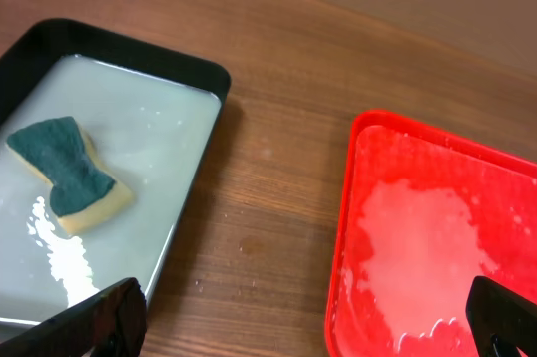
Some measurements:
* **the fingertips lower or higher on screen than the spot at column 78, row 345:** higher
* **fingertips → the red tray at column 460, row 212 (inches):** 12.9
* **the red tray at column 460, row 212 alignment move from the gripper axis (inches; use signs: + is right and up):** (7.0, -4.9)
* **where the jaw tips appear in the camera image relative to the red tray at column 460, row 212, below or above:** below
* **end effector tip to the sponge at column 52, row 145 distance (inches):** 10.4
